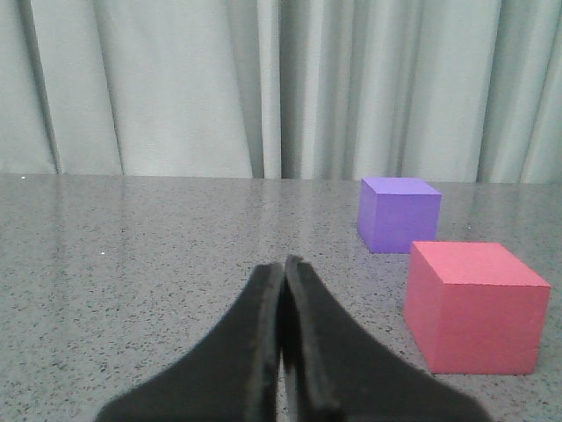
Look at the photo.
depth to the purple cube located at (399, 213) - 15.8 in
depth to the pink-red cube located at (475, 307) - 9.5 in
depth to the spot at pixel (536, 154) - 26.4 in
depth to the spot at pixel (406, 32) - 24.9 in
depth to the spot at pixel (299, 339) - 3.3 in
